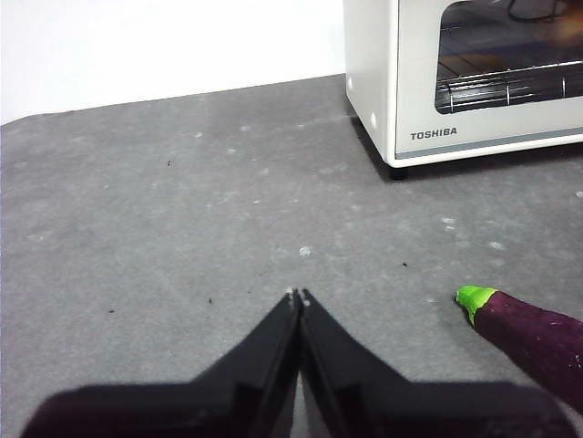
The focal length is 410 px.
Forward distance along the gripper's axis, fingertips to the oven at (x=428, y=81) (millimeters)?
255 mm
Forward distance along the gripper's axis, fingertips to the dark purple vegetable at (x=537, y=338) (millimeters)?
76 mm
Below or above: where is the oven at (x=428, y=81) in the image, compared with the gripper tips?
above
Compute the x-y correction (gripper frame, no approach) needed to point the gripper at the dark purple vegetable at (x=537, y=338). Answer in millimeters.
124 mm right, then 63 mm down
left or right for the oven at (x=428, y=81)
right
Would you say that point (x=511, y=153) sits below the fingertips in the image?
no
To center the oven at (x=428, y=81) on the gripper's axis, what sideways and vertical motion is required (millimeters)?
106 mm right, then 58 mm up
